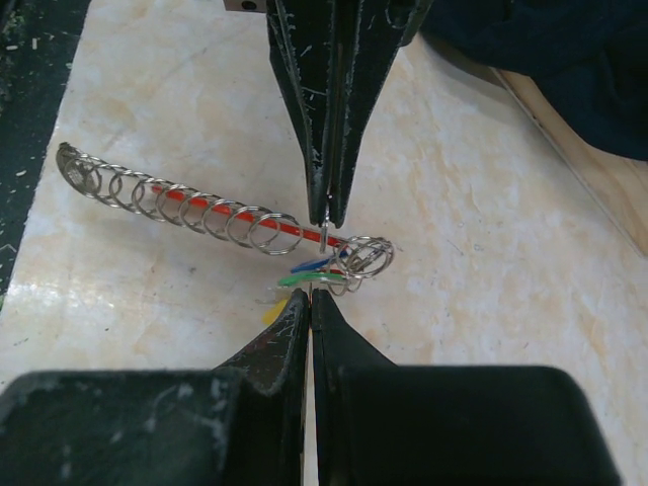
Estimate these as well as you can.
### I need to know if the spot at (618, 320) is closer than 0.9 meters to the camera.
yes

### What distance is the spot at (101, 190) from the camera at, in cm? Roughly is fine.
About 22 centimeters.

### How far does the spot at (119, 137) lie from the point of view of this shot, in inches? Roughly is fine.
That's 9 inches.

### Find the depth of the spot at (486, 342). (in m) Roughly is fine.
Roughly 0.31 meters from the viewpoint.

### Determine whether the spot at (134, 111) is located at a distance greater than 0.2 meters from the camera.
yes

